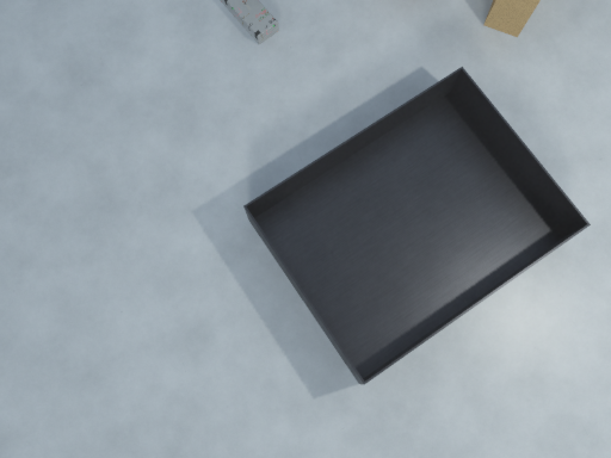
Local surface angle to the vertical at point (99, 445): 90 degrees
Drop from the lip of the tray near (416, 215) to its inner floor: 2.0in
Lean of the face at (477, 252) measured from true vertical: 90 degrees
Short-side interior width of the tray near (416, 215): 7.7in
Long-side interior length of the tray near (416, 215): 10.1in
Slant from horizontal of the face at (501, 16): 90 degrees
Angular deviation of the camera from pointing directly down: 14 degrees
